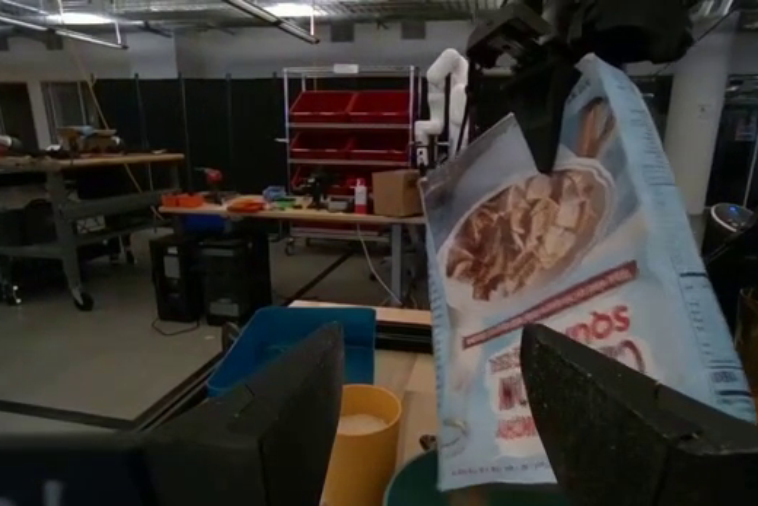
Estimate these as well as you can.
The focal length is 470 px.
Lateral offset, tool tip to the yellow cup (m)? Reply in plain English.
That's 0.042 m to the left.
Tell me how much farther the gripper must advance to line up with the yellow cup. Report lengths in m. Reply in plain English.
0.210 m in the pointing direction.
